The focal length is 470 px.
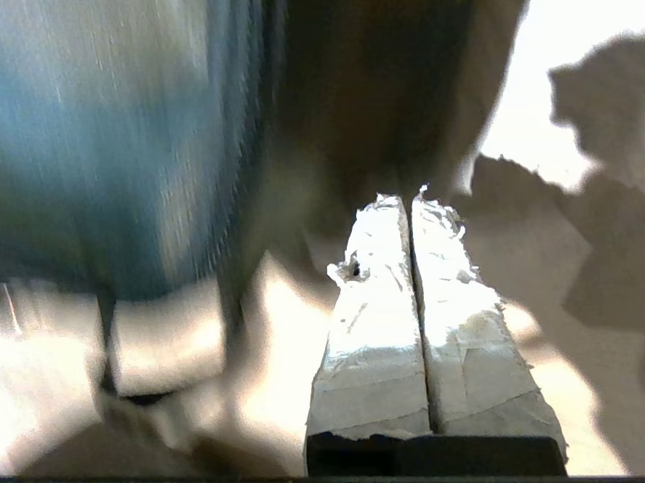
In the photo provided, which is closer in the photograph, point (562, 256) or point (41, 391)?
point (562, 256)

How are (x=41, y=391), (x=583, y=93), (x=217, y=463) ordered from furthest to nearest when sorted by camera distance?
(x=41, y=391), (x=217, y=463), (x=583, y=93)

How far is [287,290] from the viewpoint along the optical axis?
0.968ft

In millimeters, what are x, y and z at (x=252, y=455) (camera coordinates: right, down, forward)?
(-51, 160, 354)

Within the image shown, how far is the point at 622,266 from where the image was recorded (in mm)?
210

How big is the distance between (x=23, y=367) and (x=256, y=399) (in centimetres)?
24.4

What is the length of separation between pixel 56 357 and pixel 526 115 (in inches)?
16.23

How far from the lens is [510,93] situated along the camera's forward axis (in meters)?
0.21

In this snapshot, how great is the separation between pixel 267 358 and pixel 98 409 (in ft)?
0.64

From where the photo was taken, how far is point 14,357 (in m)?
0.44

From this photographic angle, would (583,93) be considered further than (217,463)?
No

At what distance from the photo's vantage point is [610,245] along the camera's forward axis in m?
0.21

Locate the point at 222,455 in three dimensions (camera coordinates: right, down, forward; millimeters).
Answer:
(-73, 159, 356)

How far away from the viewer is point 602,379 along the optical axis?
0.23 m

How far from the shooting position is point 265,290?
0.30m

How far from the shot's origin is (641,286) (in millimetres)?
210

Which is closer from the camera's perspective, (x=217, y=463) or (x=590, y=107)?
(x=590, y=107)

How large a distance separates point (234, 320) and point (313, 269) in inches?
2.95

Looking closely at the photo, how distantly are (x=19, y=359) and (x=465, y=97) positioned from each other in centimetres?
44.0

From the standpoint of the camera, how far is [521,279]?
0.23 metres

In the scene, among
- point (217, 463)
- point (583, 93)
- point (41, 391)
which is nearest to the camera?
point (583, 93)

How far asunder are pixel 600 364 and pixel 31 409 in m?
0.48

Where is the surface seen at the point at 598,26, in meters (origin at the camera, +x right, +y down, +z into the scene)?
(0.116, -0.091, 0.186)
